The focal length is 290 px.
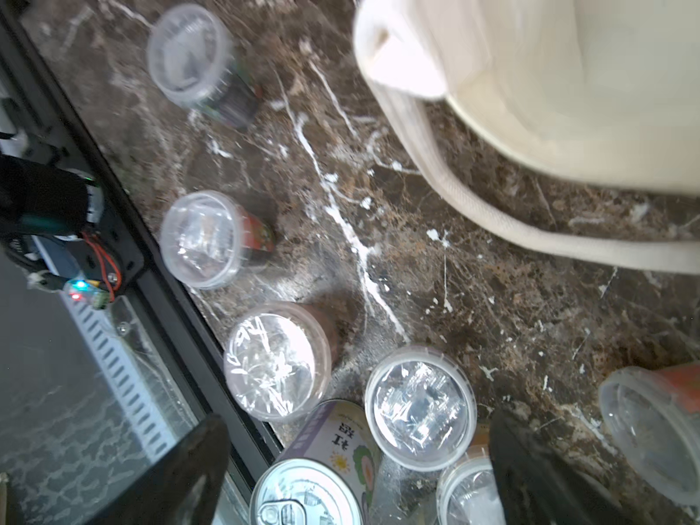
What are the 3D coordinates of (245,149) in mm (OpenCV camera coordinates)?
(-101, -102, 288)

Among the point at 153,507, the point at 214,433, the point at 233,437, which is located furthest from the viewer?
the point at 233,437

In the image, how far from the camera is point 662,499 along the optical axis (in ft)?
0.670

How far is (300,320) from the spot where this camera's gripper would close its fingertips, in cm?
11.8

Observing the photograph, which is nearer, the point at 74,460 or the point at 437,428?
the point at 437,428

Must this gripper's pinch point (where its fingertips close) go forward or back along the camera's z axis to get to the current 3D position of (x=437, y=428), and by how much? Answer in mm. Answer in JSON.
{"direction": "forward", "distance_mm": 87}

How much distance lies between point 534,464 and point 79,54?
1.693ft

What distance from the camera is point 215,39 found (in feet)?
0.738

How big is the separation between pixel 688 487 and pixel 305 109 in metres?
0.358

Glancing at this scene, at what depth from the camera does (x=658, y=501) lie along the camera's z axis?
0.205 meters

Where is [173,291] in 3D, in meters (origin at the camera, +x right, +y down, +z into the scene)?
(-0.181, 0.028, 0.307)

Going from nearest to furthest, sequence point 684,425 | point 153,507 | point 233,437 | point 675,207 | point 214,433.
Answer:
1. point 153,507
2. point 214,433
3. point 684,425
4. point 675,207
5. point 233,437

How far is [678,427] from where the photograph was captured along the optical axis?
0.152m

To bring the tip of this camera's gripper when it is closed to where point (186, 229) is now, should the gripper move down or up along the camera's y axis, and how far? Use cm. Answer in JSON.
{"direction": "up", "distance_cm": 7.4}

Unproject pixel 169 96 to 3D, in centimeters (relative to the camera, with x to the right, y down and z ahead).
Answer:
(-14.2, -12.2, 23.5)

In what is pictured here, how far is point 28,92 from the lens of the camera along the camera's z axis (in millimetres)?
351

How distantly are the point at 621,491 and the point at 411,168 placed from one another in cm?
27.7

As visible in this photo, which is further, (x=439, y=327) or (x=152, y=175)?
(x=152, y=175)

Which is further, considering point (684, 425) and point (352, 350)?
point (352, 350)

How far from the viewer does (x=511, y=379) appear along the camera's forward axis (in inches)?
9.00

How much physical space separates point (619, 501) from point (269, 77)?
0.434 metres

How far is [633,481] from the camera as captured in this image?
20.8 cm

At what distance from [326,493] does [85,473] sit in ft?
1.036

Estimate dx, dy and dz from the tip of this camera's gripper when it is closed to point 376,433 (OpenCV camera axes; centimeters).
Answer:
(1.4, 5.2, 9.3)

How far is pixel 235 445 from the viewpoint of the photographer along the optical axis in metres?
0.285

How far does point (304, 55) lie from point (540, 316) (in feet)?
0.967

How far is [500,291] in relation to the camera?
23.2cm
